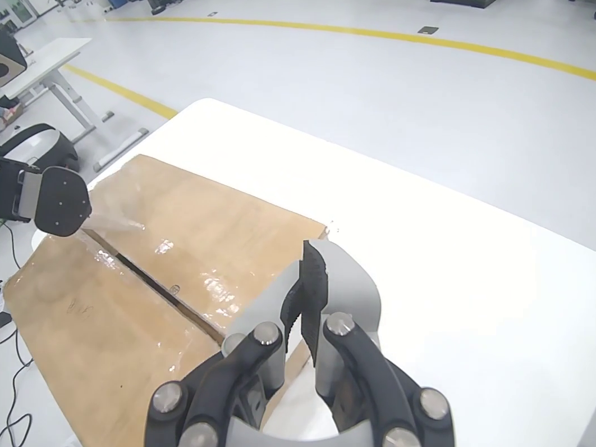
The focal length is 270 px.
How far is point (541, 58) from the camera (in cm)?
141.2
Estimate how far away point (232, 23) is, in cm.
276.0
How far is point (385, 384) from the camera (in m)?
0.07
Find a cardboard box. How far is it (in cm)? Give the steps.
Location: (118, 308)
Edge pixels: (60, 408), (218, 184)
Span in the image = √((218 - 60)² + (408 - 184)²) = 274 px
True span ≈ 24.0 cm
Distance from the camera = focal length × true span / span in the image = 270 × 24.0 / 274 = 23.6 cm
